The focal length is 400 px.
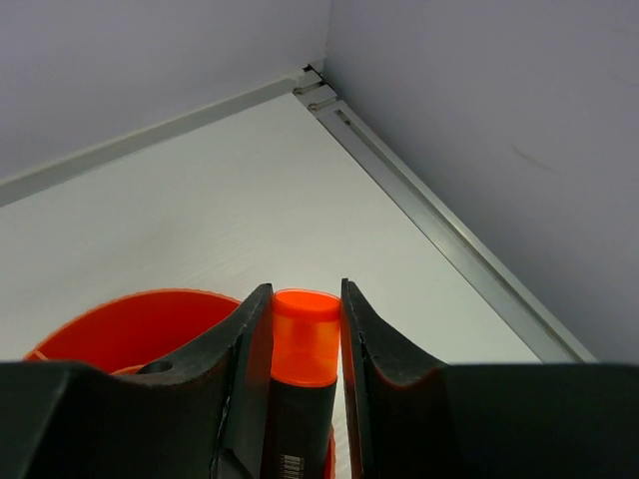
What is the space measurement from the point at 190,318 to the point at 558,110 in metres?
0.27

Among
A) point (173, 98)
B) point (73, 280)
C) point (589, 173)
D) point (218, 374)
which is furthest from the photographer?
point (173, 98)

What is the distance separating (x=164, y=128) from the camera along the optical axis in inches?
15.50

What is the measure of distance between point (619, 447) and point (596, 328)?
352 mm

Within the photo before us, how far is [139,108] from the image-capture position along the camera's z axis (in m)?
0.37

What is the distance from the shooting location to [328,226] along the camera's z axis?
338mm

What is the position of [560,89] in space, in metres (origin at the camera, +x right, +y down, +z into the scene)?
(0.160, -0.103, 0.261)

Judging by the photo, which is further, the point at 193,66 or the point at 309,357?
the point at 193,66

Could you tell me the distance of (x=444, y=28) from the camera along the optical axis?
31.3 cm

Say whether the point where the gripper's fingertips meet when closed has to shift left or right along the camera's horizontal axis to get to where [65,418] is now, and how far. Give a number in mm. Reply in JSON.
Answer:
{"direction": "left", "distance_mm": 16}

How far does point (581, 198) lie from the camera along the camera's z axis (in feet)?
0.93

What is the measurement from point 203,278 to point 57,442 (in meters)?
0.28

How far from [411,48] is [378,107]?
78 millimetres

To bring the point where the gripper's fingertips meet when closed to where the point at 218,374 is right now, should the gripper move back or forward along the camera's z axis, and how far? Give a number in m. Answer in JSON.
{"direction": "back", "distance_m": 0.080}

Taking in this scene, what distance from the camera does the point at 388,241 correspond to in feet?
1.10

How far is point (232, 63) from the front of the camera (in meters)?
0.40

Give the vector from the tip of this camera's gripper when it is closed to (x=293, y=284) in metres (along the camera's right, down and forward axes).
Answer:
(-0.017, 0.014, 0.157)

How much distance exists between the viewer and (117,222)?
1.057 feet

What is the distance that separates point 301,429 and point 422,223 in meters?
0.25

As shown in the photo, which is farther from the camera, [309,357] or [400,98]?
[400,98]

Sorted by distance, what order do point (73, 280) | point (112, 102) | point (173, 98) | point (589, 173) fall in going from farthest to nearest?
point (173, 98), point (112, 102), point (73, 280), point (589, 173)

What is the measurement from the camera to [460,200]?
1.238 ft

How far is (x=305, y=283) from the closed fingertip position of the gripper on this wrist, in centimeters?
15.9

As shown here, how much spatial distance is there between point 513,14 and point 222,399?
0.31 metres

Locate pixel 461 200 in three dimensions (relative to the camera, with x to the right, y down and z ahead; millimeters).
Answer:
(134, -41, 376)

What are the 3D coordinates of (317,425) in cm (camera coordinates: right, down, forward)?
(-0.2, 6.7, 14.5)

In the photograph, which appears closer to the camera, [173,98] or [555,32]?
[555,32]
